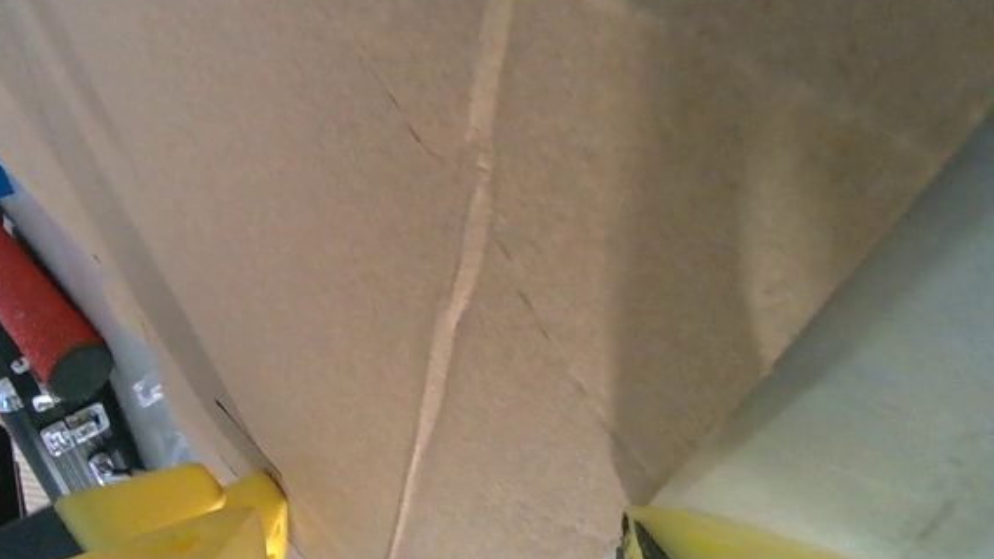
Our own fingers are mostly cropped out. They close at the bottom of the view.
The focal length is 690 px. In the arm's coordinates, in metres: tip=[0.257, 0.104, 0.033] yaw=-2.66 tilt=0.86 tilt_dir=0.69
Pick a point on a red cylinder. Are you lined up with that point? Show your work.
Red cylinder: pixel (51, 333)
Going straight down, the gripper lands at: (550, 454)
Error right in the picture ≈ -0.342 m
Error up in the picture ≈ -0.168 m (measured parallel to the ground, though from here the point appears above the landing spot)
Picture right, in the arm's axes = (cos(yaw), sin(yaw)) = (cos(-2.66), sin(-2.66)) = (-0.886, -0.463)
Picture up, in the arm's axes = (-sin(yaw), cos(yaw)) = (0.463, -0.886)
Move = error right * picture right + error up * picture up = -0.342 * (-0.886, -0.463) + (-0.168) * (0.463, -0.886) = (0.225, 0.307) m
Goal = tip + move = (0.257, 0.104) + (0.225, 0.307) = (0.482, 0.411) m
Length of the move = sqrt(0.225^2 + 0.307^2) = 0.381 m
Lined up (within 0.02 m)? 0.381 >= 0.02, so no
